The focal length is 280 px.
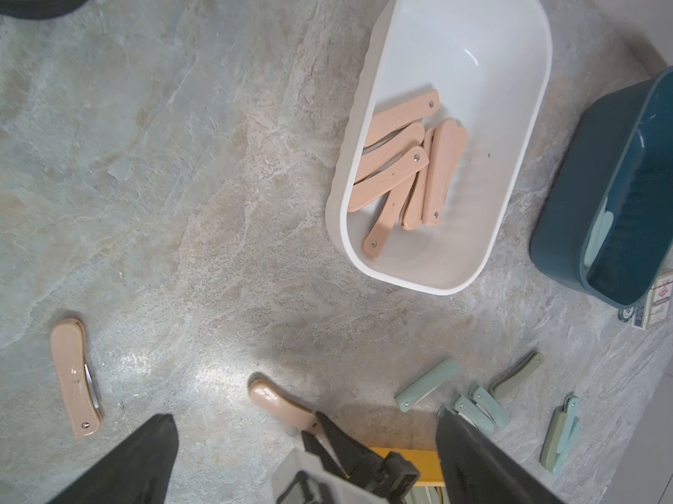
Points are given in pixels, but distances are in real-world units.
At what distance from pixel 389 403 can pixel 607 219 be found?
0.38m

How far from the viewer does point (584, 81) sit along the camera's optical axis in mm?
392

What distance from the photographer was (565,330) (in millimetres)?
469

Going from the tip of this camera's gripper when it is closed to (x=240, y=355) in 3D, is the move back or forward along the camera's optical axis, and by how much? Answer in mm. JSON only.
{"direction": "forward", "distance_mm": 175}

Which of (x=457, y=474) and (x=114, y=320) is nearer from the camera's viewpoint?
(x=457, y=474)

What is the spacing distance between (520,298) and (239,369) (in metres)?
0.38

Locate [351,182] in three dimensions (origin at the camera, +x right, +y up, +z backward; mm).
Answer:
(10, 48, -217)

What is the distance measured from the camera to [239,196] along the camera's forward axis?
9.67 inches

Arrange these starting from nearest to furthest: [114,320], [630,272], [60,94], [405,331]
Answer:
[60,94], [114,320], [405,331], [630,272]

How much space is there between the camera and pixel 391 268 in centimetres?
31.2

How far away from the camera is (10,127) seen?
176 millimetres

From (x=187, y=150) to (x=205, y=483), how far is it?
1.010 ft

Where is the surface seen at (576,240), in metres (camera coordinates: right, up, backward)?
(0.263, 0.011, -0.343)

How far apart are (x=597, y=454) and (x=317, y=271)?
69.0cm

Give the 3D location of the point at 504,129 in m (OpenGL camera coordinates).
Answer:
(0.159, 0.110, -0.295)

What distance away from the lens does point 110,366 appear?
0.724ft

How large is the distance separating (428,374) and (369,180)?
24.3 centimetres

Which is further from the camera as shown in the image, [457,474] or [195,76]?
[195,76]

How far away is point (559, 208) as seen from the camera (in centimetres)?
37.2

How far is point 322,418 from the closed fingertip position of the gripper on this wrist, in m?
0.23

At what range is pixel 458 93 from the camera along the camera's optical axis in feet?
1.04

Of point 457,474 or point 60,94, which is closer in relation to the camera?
point 457,474

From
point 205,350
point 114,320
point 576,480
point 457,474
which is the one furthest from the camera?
point 576,480

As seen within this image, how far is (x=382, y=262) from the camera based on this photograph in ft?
1.01

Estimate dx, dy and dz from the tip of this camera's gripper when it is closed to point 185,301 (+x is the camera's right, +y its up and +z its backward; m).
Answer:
(-0.126, 0.013, -0.147)

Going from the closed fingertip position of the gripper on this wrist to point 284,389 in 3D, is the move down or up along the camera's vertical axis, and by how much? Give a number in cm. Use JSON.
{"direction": "down", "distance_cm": 8.4}

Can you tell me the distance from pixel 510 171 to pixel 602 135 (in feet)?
0.54
